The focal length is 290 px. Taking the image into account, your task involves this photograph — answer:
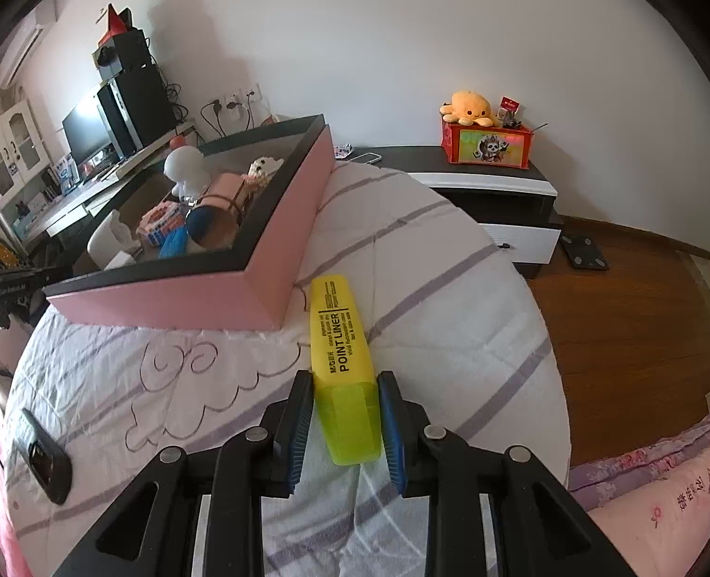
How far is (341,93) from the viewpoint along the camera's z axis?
0.96 meters

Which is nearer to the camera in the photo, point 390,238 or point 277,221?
point 277,221

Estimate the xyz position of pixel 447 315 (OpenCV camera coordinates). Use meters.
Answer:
(0.048, 0.013, 0.144)

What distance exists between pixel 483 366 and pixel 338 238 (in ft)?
0.42

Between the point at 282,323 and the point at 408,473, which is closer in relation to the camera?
the point at 408,473

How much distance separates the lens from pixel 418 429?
7.6 centimetres

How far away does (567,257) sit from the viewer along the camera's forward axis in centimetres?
110.6

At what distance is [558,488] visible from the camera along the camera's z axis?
0.04m

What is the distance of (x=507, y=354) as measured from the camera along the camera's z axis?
12.3 cm

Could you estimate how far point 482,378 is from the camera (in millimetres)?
118

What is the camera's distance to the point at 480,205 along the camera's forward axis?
912mm

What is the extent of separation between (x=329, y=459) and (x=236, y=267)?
93 mm

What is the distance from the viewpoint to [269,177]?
236mm

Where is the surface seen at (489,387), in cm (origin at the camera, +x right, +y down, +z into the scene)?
(6.1, 4.3, 11.4)

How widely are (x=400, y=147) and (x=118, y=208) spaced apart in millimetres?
1070

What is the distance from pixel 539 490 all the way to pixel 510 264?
152 millimetres

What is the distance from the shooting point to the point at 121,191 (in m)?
0.28

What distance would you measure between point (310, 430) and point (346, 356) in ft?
0.12

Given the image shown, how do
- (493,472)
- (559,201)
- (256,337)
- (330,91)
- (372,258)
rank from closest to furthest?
1. (493,472)
2. (256,337)
3. (372,258)
4. (330,91)
5. (559,201)

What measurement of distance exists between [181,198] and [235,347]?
0.22 m

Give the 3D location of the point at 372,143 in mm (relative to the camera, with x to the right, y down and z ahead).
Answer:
(79, -622, 1124)

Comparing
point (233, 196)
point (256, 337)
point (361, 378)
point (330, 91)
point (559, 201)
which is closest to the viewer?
point (361, 378)

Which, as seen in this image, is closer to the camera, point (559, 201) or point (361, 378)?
point (361, 378)
